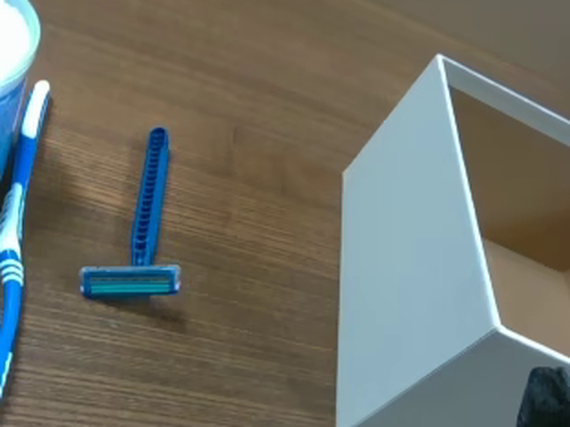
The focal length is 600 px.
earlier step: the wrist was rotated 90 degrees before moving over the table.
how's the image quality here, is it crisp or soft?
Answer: it's a bit soft and low-res, but the main objects are still easy to make out.
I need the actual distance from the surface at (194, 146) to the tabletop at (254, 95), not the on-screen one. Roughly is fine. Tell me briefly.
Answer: About 3 in.
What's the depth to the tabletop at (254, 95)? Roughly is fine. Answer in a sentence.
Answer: The depth is 16 in.
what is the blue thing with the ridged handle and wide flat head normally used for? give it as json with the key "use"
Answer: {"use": "shaving hair"}
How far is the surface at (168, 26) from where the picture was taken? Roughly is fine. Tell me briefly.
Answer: About 17 in.
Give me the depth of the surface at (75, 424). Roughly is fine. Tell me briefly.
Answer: Roughly 9 in from the viewpoint.
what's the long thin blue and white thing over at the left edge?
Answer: it's a toothbrush.
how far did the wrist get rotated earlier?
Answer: 90 degrees
